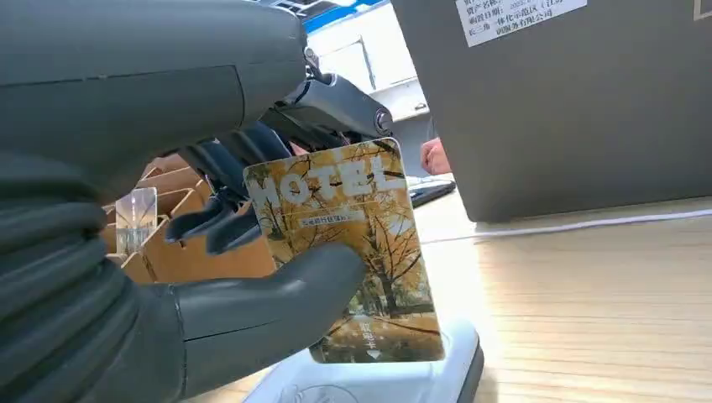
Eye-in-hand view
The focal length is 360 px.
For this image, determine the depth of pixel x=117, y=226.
I'd estimate 9.3 inches.
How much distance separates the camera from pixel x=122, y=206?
Looks like 9.1 inches.
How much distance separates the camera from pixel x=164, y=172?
The camera is 12.0 inches from pixel x=164, y=172.
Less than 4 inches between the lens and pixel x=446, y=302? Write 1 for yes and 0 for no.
0
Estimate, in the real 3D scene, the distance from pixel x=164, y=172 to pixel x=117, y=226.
Straight line: 3.1 inches.
